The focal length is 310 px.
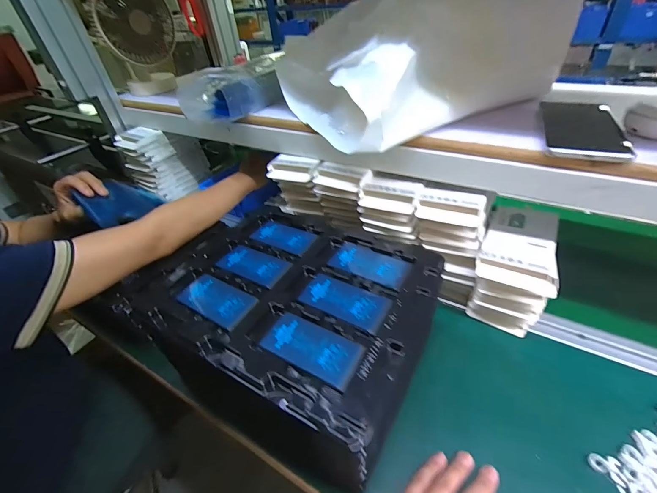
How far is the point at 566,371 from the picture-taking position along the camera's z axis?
1.275ft

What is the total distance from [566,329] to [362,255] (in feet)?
1.066

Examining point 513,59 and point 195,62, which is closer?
point 513,59

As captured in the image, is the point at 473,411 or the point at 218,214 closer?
the point at 473,411

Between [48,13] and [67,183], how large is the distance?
13.25 inches

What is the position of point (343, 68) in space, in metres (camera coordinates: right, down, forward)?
(0.018, -0.224, 0.395)

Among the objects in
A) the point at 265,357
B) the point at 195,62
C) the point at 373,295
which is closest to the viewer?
the point at 265,357

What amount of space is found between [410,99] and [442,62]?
83 millimetres

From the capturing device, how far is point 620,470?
12.16 inches

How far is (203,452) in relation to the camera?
34.13 inches

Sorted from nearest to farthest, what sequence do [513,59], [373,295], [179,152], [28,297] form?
1. [373,295]
2. [28,297]
3. [513,59]
4. [179,152]

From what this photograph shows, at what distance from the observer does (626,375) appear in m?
0.385

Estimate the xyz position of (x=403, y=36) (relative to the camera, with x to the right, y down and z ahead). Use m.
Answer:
(0.089, -0.247, 0.370)

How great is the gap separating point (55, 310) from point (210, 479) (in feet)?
2.373

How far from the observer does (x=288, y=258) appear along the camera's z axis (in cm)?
38.0

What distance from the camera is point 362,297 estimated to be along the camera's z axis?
0.317 m

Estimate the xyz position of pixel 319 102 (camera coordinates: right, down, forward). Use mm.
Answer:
(-14, -220, 481)

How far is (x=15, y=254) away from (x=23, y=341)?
107 millimetres

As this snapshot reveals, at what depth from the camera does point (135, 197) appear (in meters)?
0.630

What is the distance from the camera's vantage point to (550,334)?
1.414 ft

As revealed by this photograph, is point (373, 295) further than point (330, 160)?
No

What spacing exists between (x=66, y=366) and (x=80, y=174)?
33.9 centimetres

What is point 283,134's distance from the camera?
20.01 inches
